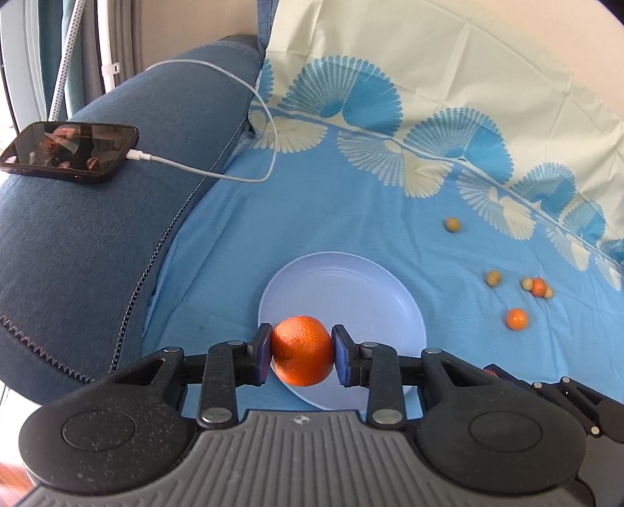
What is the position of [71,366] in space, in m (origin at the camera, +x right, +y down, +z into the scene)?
(-0.177, 0.080, 0.157)

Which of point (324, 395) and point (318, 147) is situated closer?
point (324, 395)

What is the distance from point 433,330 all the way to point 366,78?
0.49 metres

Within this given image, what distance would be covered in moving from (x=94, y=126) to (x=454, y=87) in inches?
25.02

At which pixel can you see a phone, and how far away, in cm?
(70, 151), 18.4 cm

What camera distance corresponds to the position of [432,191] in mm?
534

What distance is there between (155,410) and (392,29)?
653 mm

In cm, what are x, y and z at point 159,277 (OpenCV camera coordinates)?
(-16.9, 1.9, 31.0)

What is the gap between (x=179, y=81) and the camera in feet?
1.07

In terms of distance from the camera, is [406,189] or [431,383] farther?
[406,189]

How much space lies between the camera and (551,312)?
40.6 centimetres

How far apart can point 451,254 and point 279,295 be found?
0.30m

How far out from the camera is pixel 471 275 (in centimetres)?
42.1

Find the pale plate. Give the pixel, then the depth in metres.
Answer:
(374,289), 0.359 metres

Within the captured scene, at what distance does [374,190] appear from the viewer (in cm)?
48.1

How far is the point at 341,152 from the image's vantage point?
1.801 feet

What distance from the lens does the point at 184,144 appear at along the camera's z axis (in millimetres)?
307

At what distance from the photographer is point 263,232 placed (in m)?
0.39

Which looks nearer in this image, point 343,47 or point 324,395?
point 324,395
